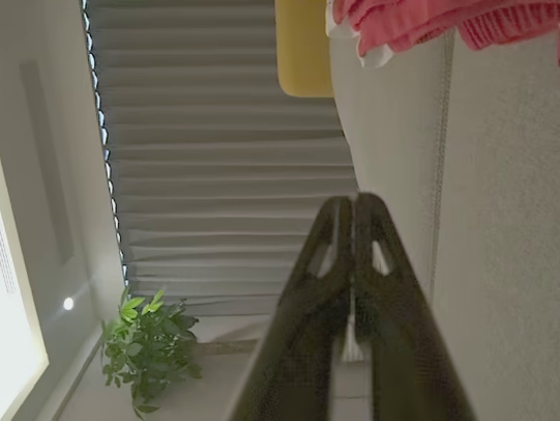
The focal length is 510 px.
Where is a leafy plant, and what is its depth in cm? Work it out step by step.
Location: (147, 348)
Endpoints: (146, 304), (153, 411)
Size in pixels = √((153 - 146)² + (411 - 304)²) = 107 px
Real size ≈ 73.9 cm
Distance from the camera = focal length · real size / size in pixels = 510 · 73.9 / 107 = 352.2 cm
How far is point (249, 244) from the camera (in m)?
4.337
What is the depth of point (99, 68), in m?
3.800
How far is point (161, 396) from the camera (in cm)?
359.4
